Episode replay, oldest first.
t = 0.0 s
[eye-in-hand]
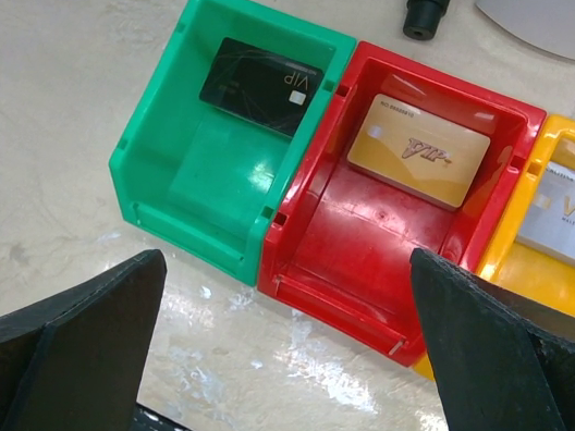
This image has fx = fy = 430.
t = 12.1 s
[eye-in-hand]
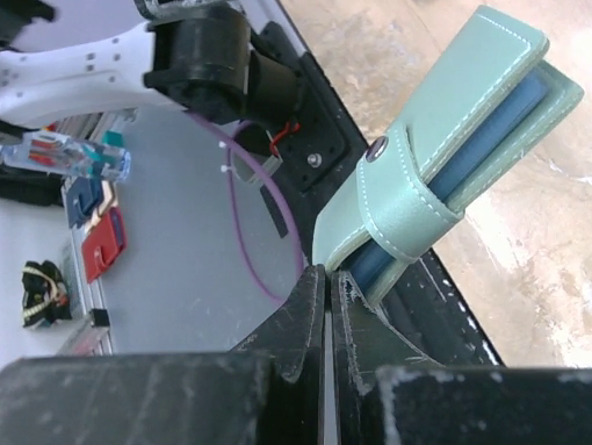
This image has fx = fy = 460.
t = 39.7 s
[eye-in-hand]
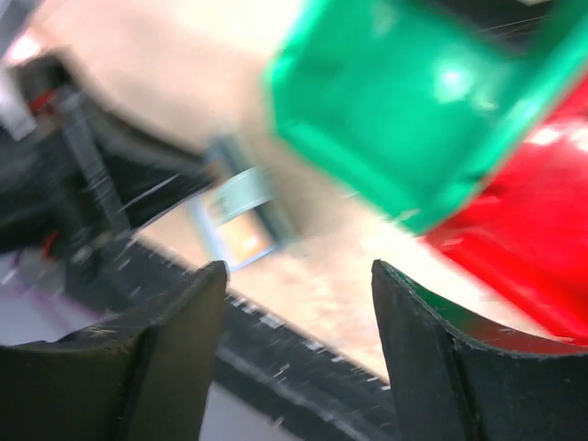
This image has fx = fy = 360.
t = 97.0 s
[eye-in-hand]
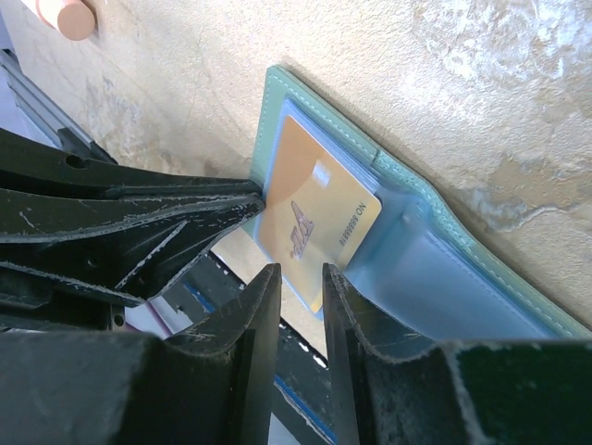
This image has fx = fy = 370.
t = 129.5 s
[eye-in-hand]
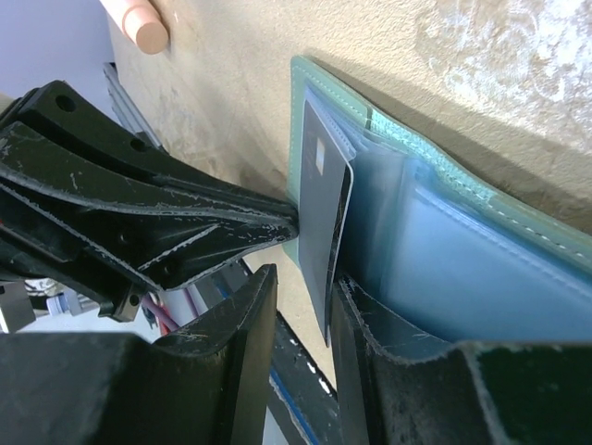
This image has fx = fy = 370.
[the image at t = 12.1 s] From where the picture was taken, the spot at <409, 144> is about 129 millimeters away.
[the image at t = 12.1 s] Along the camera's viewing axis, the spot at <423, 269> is 350 millimeters out.
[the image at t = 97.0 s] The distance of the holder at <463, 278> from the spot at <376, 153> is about 51 millimeters.
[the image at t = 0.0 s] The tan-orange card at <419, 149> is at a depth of 301 millimeters.
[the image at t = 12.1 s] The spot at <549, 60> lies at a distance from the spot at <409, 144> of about 236 millimeters.
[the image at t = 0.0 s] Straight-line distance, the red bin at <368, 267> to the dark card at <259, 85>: 162 millimeters.
